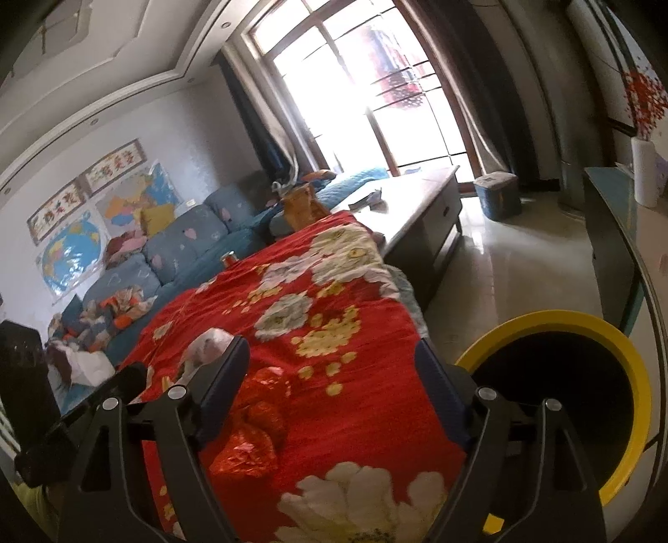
Q1. How far do you reckon the white bag near (209, 347) is from the red plastic bag near (252, 431)?
A1. Around 106 mm.

Q2. If you stretched a string from the surface at (200, 402) straight to the surface at (363, 425), how long would it be?
A2. My estimate is 160 mm.

Q3. how far the low coffee table near (418, 200) from the blue sofa near (174, 251)
A3. The distance is about 2363 mm.

Q4. Could you estimate how far the white bag near (209, 347) is from the camera?
A4. About 253 mm.

Q5. Work out which of the red plastic bag near (252, 431) and the surface at (216, 164) is closer to the camera.
A5. The red plastic bag near (252, 431).

Q6. Is the low coffee table near (418, 200) in excess of 500 mm from the lens? (yes/no)
A6. yes

Q7. Measure the surface at (494, 216) to the blue box near (497, 196), straight line.
A7. 137 mm or so.

